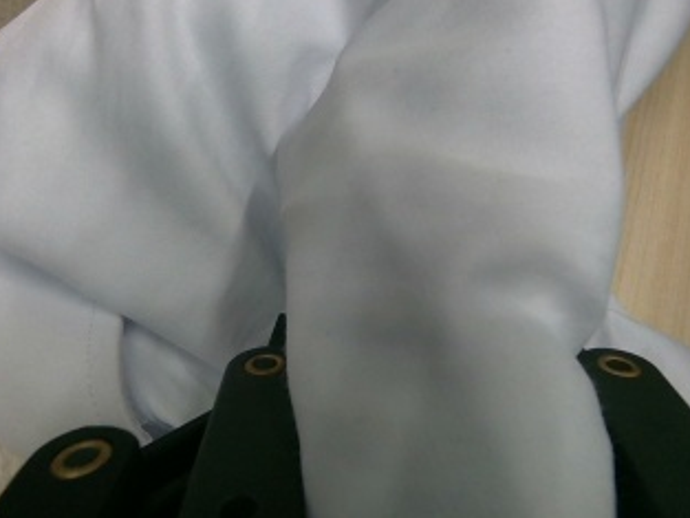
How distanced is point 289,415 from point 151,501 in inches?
0.81

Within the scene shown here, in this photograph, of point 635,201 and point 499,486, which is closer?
point 499,486

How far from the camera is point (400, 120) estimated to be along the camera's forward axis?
0.244 ft

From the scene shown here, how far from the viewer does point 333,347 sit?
7.1 centimetres

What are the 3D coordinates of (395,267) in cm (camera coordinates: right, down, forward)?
(0.7, 0.1, 6.8)

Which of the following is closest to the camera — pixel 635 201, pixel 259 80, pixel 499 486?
pixel 499 486

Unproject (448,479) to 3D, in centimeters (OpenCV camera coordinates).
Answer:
(1.2, 2.5, 5.5)

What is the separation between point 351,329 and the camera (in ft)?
0.231

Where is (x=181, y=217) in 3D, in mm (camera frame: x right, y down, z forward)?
(-32, -8, 96)

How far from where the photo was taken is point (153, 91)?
0.089 meters

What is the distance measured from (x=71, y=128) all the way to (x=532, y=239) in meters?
0.085

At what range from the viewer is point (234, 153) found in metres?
0.094

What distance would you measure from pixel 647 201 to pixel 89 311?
0.188 metres

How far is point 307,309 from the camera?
77 millimetres

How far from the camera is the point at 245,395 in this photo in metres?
0.072

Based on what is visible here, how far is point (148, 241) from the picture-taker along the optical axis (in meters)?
0.095

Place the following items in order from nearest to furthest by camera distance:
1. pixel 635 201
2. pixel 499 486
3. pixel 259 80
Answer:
pixel 499 486
pixel 259 80
pixel 635 201

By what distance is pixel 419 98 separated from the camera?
0.243 feet

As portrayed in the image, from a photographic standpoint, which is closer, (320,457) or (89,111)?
(320,457)

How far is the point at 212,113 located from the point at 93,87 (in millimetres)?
23

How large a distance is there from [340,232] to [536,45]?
0.040 meters
